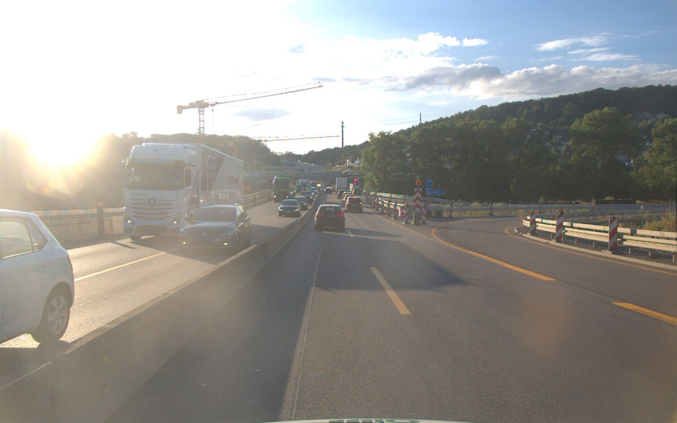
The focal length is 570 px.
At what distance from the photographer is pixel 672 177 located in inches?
630

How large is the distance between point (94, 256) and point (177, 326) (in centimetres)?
201

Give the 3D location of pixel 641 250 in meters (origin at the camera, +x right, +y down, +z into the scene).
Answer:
(10.89, 1.47, 20.87)

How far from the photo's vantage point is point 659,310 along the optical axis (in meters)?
8.84

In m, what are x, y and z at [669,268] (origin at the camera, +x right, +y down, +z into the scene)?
(8.92, 1.57, 15.61)

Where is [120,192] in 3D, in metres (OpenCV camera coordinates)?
(-20.10, -1.35, 51.14)

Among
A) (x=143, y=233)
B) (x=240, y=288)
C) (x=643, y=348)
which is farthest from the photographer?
(x=143, y=233)

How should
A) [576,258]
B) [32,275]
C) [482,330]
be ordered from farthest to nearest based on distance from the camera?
[576,258], [482,330], [32,275]

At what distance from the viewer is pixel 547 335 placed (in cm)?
701

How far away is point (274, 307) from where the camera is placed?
28.8 feet

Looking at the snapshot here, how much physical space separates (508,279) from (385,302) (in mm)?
4278

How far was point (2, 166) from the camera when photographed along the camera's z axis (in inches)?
1388

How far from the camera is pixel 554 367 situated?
18.3 feet

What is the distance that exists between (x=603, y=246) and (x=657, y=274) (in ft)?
27.7

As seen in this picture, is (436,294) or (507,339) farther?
(436,294)

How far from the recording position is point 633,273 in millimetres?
14198

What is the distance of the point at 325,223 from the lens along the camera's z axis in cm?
3114

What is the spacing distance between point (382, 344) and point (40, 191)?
35.0 m

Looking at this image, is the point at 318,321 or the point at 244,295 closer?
the point at 318,321

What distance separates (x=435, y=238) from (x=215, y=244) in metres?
12.4

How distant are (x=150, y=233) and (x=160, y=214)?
88 centimetres

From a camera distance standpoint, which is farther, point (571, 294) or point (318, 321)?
point (571, 294)

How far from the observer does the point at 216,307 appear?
787 centimetres
